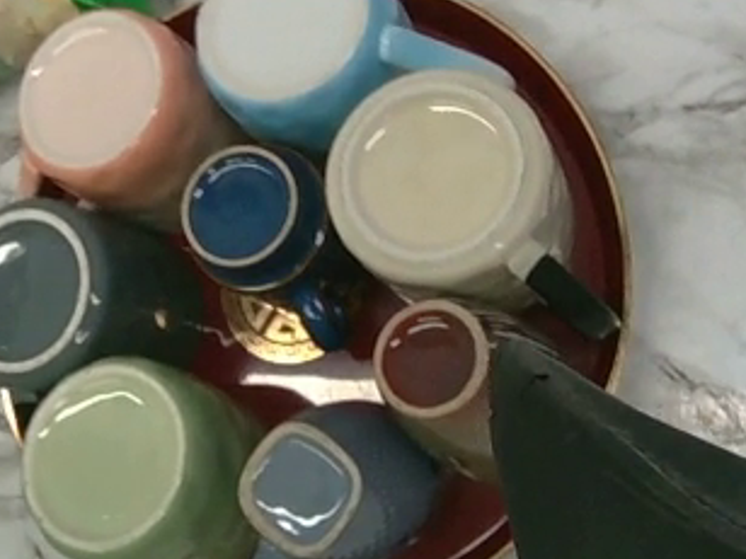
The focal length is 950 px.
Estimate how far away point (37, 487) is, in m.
0.37
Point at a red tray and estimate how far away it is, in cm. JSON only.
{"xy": [260, 356], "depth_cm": 44.8}
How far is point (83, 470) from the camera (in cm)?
36.4
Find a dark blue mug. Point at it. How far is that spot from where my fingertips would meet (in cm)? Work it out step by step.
Where the fingertips would meet: at (214, 366), depth ≈ 14.9 cm
Dark blue mug: at (260, 233), depth ≈ 37.3 cm
Forward = object depth − fingertip depth = 37.3 − 14.9 = 22.4 cm
Right of the fingertips ≈ 0.9 cm
Down from the fingertips ≈ -2.2 cm
Distance = √(forward² + right² + down²) = √(22.4² + 0.9² + (-2.2)²) = 22.5 cm
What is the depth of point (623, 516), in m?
0.09
